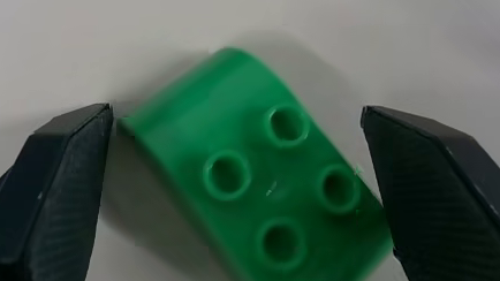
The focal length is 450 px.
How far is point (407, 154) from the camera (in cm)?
8.4
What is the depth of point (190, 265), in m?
0.10
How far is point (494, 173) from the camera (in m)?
0.07
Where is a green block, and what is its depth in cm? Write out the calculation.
Pixel: (283, 210)
Opposite edges: (206, 235), (328, 141)
Apparent size = sqrt((328 - 206)^2 + (235 - 141)^2) = 154 px
Physical size ≈ 3.2 cm
Depth = focal length * physical size / apparent size = 450 * 3.2 / 154 = 9.4 cm
